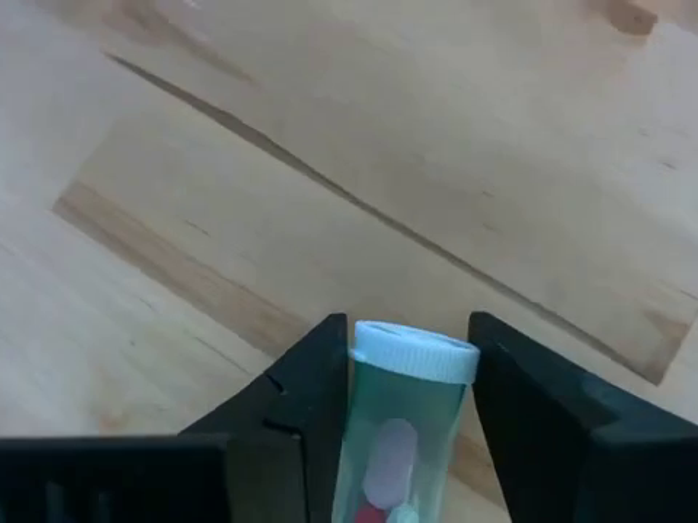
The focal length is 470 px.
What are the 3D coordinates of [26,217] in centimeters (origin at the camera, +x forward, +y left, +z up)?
(14.0, 9.2, 1.3)

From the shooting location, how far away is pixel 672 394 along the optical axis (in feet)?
0.361

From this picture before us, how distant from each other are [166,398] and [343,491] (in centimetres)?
5.6

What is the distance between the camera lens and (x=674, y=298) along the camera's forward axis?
114 millimetres

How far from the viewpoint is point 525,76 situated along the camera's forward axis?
12.8 cm

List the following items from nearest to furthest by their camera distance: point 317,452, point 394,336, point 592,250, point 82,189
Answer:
point 317,452
point 394,336
point 592,250
point 82,189

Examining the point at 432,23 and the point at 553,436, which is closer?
the point at 553,436

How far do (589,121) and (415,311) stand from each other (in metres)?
0.070

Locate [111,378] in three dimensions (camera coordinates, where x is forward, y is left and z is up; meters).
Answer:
(0.129, 0.063, -0.031)

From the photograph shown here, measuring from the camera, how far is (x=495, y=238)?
122 mm

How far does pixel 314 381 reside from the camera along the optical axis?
2.90 inches

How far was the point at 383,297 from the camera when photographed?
123 millimetres

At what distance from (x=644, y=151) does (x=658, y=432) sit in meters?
0.091

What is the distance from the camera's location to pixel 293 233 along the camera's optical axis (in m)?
0.129

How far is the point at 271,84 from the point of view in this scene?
5.41 inches

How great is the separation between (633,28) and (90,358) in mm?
175

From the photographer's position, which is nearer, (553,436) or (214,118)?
(553,436)
